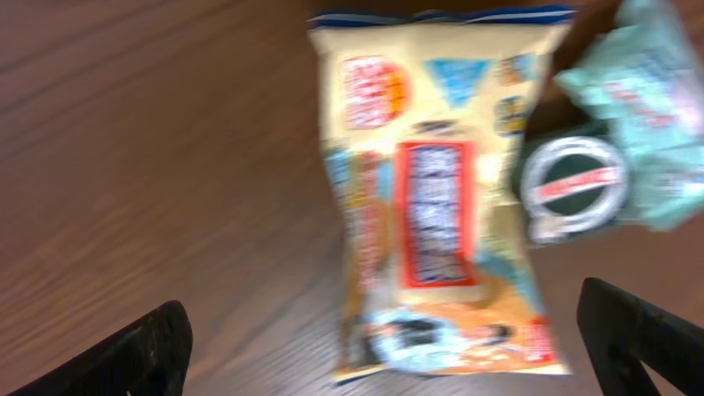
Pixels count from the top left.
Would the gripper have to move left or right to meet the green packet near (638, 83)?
Right
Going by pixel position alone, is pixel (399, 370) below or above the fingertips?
Below
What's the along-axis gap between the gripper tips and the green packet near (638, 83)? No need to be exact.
0.13 m
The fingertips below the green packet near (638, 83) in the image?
Yes
